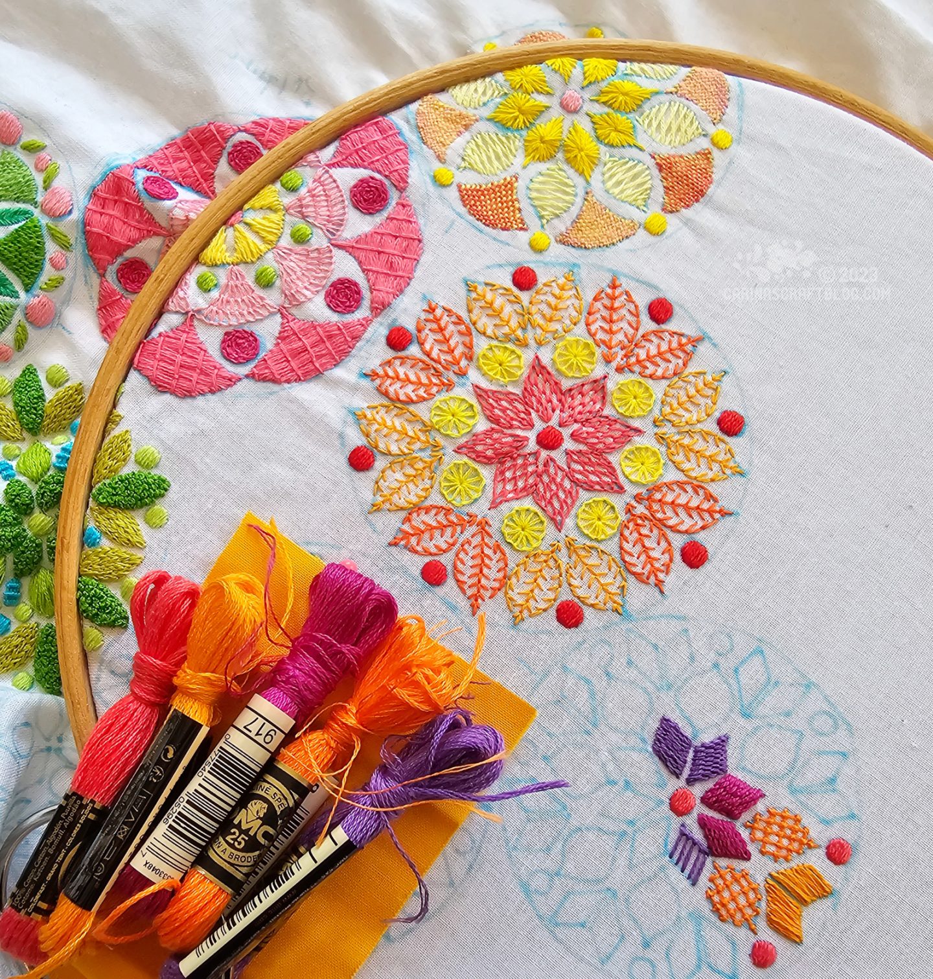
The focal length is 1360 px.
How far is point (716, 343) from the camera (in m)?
0.341
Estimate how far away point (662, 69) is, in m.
0.354
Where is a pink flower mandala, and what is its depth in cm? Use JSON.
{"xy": [257, 253], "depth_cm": 34.2}
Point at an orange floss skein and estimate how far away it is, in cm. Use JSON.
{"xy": [326, 754], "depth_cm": 30.8}
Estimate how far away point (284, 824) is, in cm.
30.6
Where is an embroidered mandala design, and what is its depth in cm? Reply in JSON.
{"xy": [549, 439], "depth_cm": 33.6}
